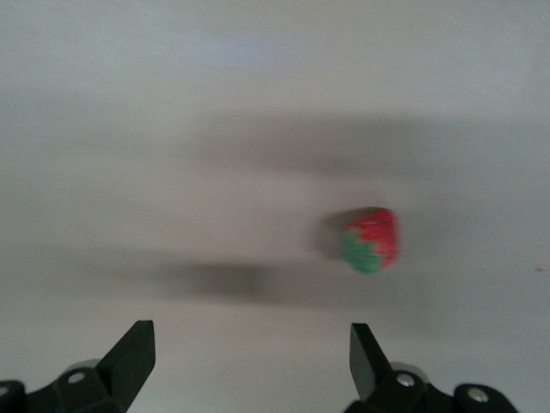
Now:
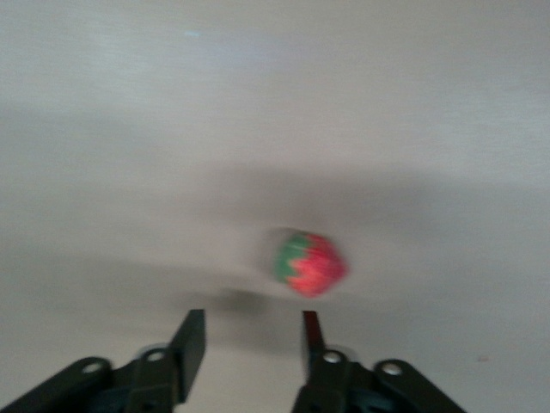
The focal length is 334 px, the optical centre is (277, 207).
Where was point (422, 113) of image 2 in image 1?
[481, 30]
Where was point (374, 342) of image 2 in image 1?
[434, 264]
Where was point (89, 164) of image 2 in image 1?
[152, 121]
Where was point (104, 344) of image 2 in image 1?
[183, 292]
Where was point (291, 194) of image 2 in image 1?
[352, 129]
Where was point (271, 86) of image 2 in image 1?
[328, 19]
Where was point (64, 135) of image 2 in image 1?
[124, 93]
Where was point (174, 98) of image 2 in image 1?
[230, 42]
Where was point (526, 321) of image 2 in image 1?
out of view
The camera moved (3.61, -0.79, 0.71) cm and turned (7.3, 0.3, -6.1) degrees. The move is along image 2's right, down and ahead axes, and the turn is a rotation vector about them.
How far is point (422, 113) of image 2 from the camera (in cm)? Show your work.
Match in image 1: (481, 30)
Lens distortion: small
With the camera's turn undone = (481, 30) rotated by (-7.3, -0.3, 6.1) degrees = (483, 102)
Parallax in x = 483 − 422 = 61 px
Pixels from centre = 483 − 277 = 206 px
Depth = (focal length × move right − pixels from centre × move ahead) ÷ parallax = (334 × 3.61 − 206 × 0.71) ÷ 61 = (1205.74 − 146.26) ÷ 61 = 1059.48 ÷ 61 = 17.4 cm
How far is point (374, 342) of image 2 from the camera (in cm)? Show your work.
Match in image 1: (434, 264)
Lens distortion: small
With the camera's turn undone = (434, 264) rotated by (-7.3, -0.3, 6.1) degrees = (428, 326)
Parallax in x = 428 − 374 = 54 px
Pixels from centre = 428 − 277 = 151 px
Depth = (focal length × move right − pixels from centre × move ahead) ÷ parallax = (334 × 3.61 − 151 × 0.71) ÷ 54 = (1205.74 − 107.21) ÷ 54 = 1098.53 ÷ 54 = 20.3 cm
